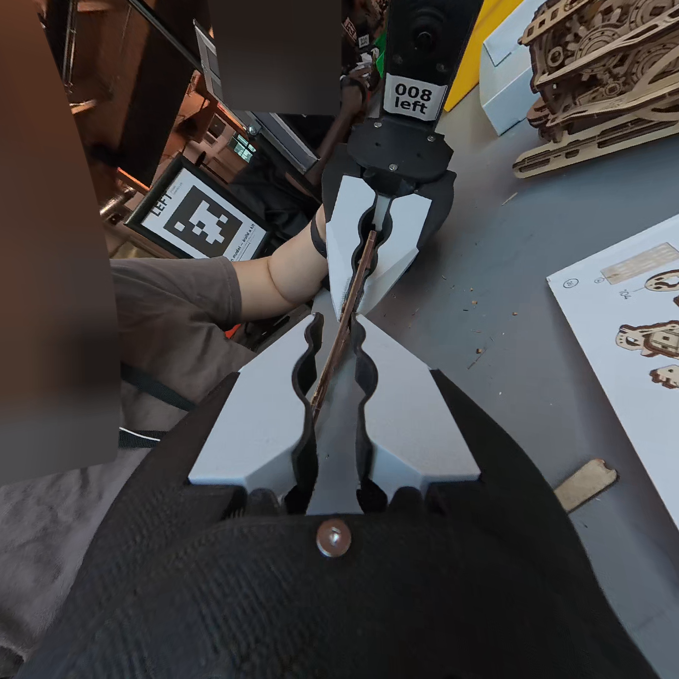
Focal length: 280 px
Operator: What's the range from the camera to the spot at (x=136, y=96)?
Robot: roughly 4326 mm
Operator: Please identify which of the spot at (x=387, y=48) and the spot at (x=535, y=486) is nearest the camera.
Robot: the spot at (x=535, y=486)
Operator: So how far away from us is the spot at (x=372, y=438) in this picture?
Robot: roughly 72 mm
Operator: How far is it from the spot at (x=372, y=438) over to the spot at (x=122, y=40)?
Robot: roughly 6261 mm
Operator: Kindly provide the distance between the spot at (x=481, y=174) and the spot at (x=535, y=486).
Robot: roughly 296 mm
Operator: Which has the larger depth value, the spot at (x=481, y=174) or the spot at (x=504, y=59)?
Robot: the spot at (x=504, y=59)
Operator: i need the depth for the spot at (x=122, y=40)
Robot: roughly 3839 mm
